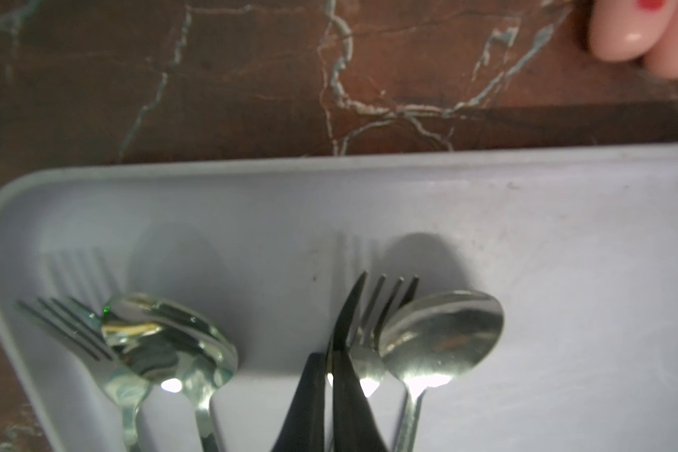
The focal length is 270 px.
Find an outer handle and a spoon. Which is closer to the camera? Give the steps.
Outer handle: at (409, 421), depth ≈ 10.5 cm
Spoon: at (167, 343), depth ≈ 7.7 cm
Compare the depths: 7.7 < 10.5
Closer to the camera: spoon
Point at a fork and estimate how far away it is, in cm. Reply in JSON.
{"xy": [68, 321], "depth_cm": 8.4}
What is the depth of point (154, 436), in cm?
11.0
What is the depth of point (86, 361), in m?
0.096
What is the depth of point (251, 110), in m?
0.077
